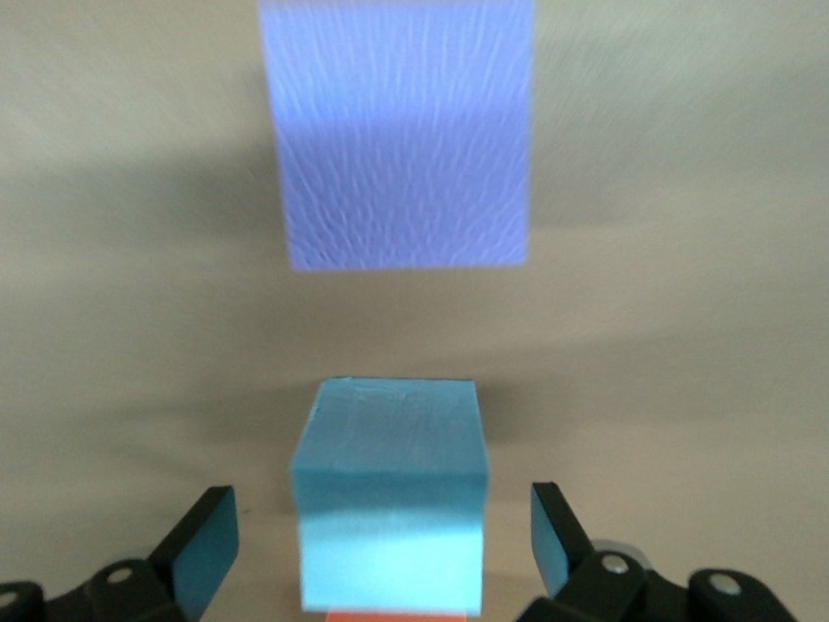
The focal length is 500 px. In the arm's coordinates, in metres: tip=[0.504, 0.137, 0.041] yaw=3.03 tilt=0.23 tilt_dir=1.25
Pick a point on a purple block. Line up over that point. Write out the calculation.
Purple block: at (398, 130)
Where the gripper would land: (384, 495)
Offset right in the picture ~ 0.009 m
Offset up in the picture ~ 0.113 m
Picture right, in the arm's axes = (cos(yaw), sin(yaw)) = (cos(3.03), sin(3.03)) = (-0.994, 0.111)
Picture up, in the arm's axes = (-sin(yaw), cos(yaw)) = (-0.111, -0.994)
Move = offset right * picture right + offset up * picture up = 0.009 * (-0.994, 0.111) + 0.113 * (-0.111, -0.994) = (-0.021, -0.111) m
Goal = tip + move = (0.504, 0.137) + (-0.021, -0.111) = (0.483, 0.026) m
Length of the move = sqrt((-0.021)**2 + (-0.111)**2) = 0.113 m
Lined up before the move (within 0.02 m)? 0.113 >= 0.02, so no
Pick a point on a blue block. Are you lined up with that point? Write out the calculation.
Blue block: at (390, 506)
Where the gripper would land: (384, 495)
Offset right in the picture ~ 0.004 m
Offset up in the picture ~ 0.010 m, ignoring height (the point only appears below the landing spot because of the viewpoint)
Picture right, in the arm's axes = (cos(yaw), sin(yaw)) = (cos(3.03), sin(3.03)) = (-0.994, 0.111)
Picture up, in the arm's axes = (-sin(yaw), cos(yaw)) = (-0.111, -0.994)
Move = offset right * picture right + offset up * picture up = 0.004 * (-0.994, 0.111) + 0.010 * (-0.111, -0.994) = (-0.005, -0.009) m
Goal = tip + move = (0.504, 0.137) + (-0.005, -0.009) = (0.499, 0.128) m
Length of the move = sqrt((-0.005)**2 + (-0.009)**2) = 0.010 m
Lined up (within 0.02 m)? 0.010 < 0.02, so yes
